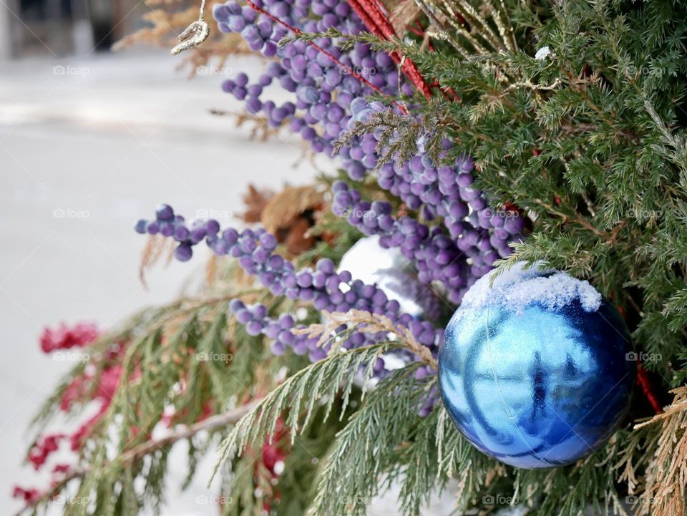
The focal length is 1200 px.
The true width of the blue christmas ornament ball is 78mm.
Taking depth into account, the blue christmas ornament ball at pixel column 536, row 367 and the evergreen branch at pixel column 301, row 391 are 98mm apart.
The camera is separated from the evergreen branch at pixel column 301, row 391 by 493mm.
The estimated depth of the brown dried leaf at pixel column 366, row 327 from the camera is 508mm.
